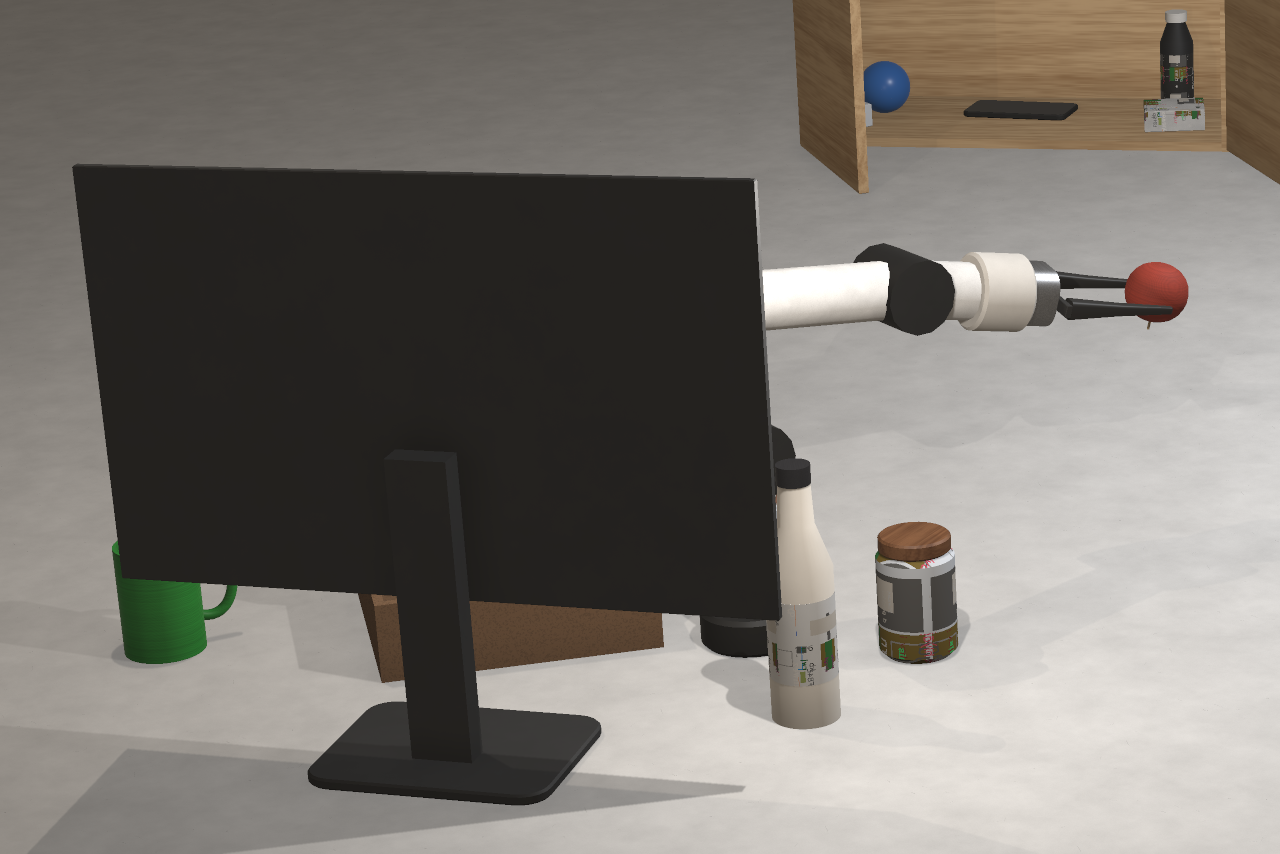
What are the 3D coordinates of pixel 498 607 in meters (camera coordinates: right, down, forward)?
(-0.128, 0.163, 3.156)

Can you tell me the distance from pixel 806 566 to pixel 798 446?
0.755m

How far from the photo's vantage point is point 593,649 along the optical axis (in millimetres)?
3184

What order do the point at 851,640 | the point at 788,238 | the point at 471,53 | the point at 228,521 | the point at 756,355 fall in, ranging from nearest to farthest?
1. the point at 756,355
2. the point at 228,521
3. the point at 851,640
4. the point at 788,238
5. the point at 471,53

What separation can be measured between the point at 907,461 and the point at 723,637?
0.542 m

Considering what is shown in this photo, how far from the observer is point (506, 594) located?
114.89 inches

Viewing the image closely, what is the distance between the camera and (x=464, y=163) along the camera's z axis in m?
4.966

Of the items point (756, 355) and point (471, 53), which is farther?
point (471, 53)

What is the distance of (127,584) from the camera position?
322.1 cm

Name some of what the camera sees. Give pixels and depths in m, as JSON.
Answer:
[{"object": "jar", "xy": [916, 593], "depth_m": 3.090}]

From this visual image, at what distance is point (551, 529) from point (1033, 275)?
604mm

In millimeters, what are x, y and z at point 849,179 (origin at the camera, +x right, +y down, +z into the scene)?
(282, -333, 4691)

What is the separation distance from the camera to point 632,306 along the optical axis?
2.794 metres

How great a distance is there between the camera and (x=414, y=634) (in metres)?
2.929

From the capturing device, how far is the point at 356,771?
2.952 m

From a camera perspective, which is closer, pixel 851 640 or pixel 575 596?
pixel 575 596

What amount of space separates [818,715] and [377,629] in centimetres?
42.1

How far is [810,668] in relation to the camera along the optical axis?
9.777ft
